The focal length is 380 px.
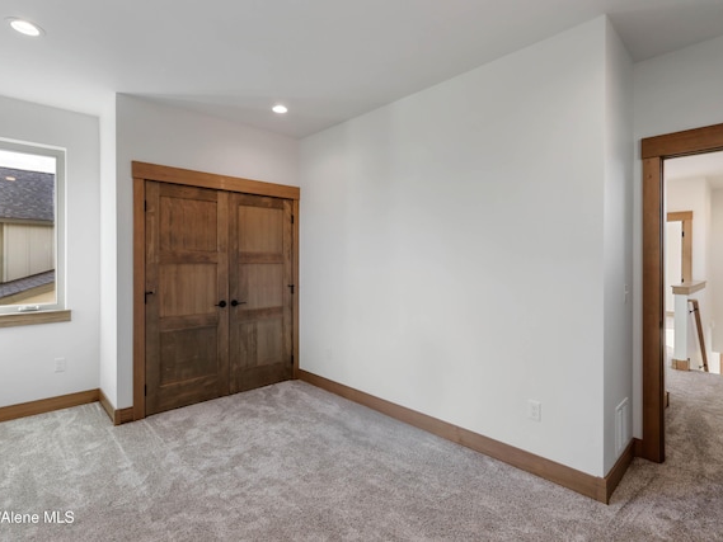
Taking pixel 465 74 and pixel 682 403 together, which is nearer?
pixel 465 74

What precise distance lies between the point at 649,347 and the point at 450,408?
1415 mm

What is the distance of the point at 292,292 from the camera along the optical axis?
14.1ft

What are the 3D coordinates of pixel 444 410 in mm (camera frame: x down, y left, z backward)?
(1078, -635, -2919)

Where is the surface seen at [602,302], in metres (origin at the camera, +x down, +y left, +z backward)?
(0.18, -1.37, -2.18)

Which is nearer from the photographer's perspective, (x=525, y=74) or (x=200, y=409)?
(x=525, y=74)

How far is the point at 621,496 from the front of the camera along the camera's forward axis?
2193mm

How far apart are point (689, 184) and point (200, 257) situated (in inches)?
262

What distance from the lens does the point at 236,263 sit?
380 centimetres

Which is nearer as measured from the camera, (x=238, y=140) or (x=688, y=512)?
(x=688, y=512)

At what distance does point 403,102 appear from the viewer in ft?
10.5

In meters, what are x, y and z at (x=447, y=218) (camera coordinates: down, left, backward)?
(-0.40, -0.66, -2.90)

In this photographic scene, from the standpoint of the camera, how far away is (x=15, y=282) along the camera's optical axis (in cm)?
323

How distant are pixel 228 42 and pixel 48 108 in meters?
2.14

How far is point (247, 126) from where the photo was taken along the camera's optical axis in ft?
12.6

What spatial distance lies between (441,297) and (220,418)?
2.14 m

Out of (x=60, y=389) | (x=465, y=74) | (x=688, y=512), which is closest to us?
(x=688, y=512)

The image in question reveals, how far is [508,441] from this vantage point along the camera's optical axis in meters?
2.56

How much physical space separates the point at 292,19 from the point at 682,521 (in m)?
3.42

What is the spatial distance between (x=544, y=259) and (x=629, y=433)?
4.48ft

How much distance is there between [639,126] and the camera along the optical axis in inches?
103

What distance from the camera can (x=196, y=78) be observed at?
9.16 ft

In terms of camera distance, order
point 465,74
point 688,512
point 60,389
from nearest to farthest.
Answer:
point 688,512, point 465,74, point 60,389
